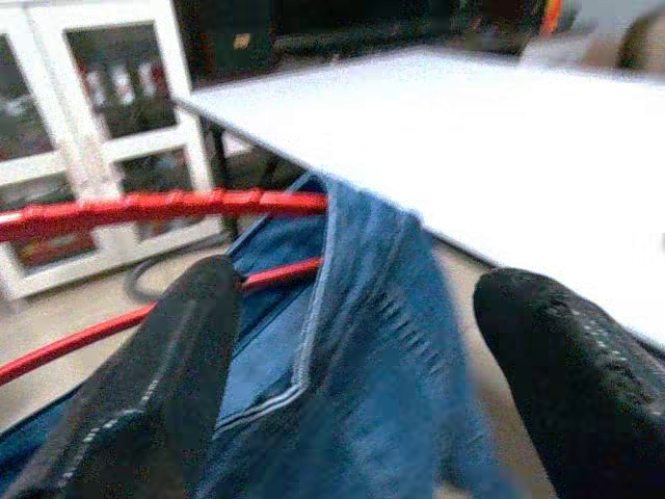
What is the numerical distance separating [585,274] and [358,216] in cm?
24.1

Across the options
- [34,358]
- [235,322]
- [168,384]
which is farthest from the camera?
[34,358]

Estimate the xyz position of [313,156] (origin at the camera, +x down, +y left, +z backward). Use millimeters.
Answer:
(-107, 22, -509)

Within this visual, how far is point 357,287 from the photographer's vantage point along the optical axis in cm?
13.2

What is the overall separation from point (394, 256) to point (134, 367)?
0.10 meters

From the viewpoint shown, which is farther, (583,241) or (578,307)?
(583,241)

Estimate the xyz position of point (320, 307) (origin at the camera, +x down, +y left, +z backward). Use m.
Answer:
(0.018, 0.003, -0.120)

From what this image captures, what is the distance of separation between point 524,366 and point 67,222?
0.11 metres

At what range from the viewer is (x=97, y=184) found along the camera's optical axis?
4.269 ft

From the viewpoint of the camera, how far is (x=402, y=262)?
15.2cm

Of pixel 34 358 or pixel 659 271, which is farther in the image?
pixel 659 271

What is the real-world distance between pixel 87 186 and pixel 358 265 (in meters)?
1.40

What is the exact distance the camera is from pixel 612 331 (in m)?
0.07

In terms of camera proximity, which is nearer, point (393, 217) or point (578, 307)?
point (578, 307)

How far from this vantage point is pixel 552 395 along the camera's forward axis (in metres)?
0.07

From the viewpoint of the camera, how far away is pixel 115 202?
0.351 ft

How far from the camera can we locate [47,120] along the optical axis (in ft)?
3.87

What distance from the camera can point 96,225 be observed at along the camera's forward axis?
106 mm

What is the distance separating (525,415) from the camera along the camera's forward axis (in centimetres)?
8.3

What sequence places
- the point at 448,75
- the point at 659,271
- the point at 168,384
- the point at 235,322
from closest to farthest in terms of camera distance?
the point at 168,384, the point at 235,322, the point at 659,271, the point at 448,75

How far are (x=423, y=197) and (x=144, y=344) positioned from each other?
37.2 centimetres

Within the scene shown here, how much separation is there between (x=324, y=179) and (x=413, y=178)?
0.32 meters

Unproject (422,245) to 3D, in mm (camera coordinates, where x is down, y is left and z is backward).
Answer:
(0, -35, -160)
